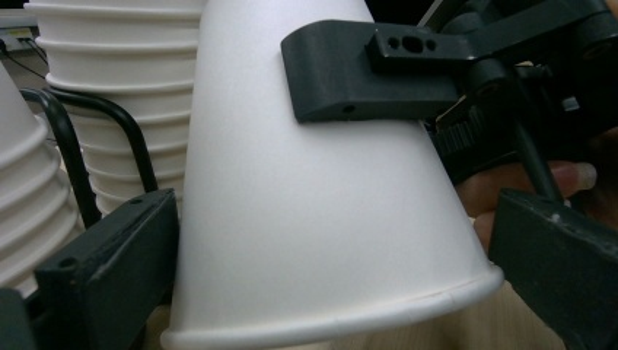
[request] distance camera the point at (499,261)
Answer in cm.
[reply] 8.7
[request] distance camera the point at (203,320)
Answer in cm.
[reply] 7.1
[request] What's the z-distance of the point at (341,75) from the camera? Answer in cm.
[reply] 7.9
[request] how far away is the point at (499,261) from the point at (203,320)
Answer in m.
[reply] 0.079
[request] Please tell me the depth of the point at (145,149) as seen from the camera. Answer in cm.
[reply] 14.9
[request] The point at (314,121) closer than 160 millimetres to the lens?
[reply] Yes
